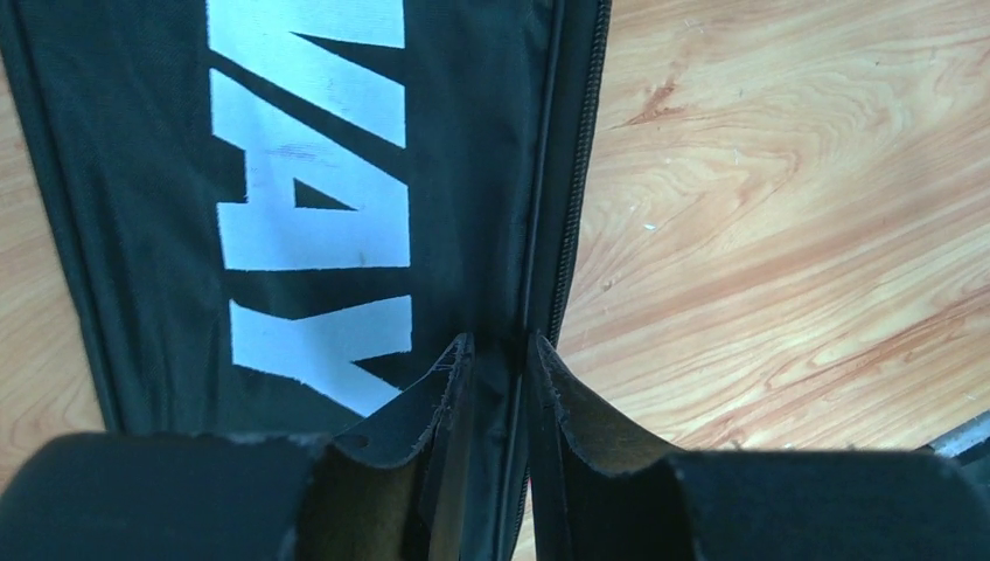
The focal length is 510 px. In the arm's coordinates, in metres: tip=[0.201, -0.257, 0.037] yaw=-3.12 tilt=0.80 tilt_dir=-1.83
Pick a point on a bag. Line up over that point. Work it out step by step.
Bag: pixel (311, 157)
Spot straight below the gripper: (482, 329)
Offset right in the image ≈ -0.052 m
Offset up in the image ≈ 0.053 m
Image right, in the arm's axes = (cos(yaw), sin(yaw)) = (cos(-3.12), sin(-3.12)) = (-1.000, -0.022)
Image up, in the arm's axes = (-sin(yaw), cos(yaw)) = (0.022, -1.000)
Move = offset right * image right + offset up * image up = -0.052 * (-1.000, -0.022) + 0.053 * (0.022, -1.000) = (0.053, -0.052) m
Target = tip + move = (0.201, -0.257) + (0.053, -0.052) = (0.254, -0.309) m
Distance to move = sqrt(0.053^2 + (-0.052)^2) = 0.074 m
Already lined up (within 0.02 m)? 0.074 >= 0.02, so no
